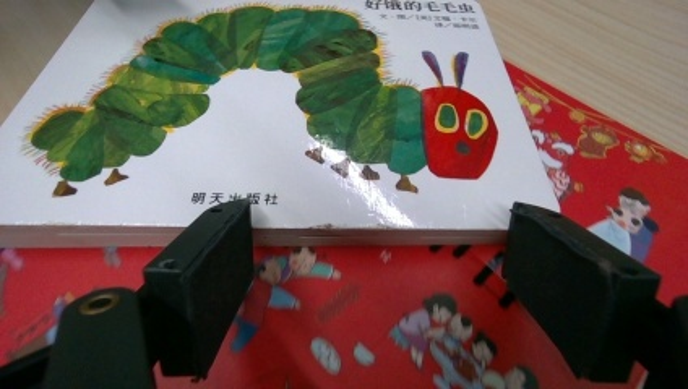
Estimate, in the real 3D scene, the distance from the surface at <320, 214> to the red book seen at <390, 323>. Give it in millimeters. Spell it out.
thirty-seven millimetres
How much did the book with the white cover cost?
I can't tell what it cost from the photo.
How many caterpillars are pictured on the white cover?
There is one caterpillar on the white cover.
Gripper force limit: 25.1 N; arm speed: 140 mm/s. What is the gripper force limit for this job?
The gripper force limit is 25.1 N.
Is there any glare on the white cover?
Yes, there is a bright patch of reflected light near the lower part of the white cover.
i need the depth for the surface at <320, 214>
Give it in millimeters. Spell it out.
eighty-nine millimetres
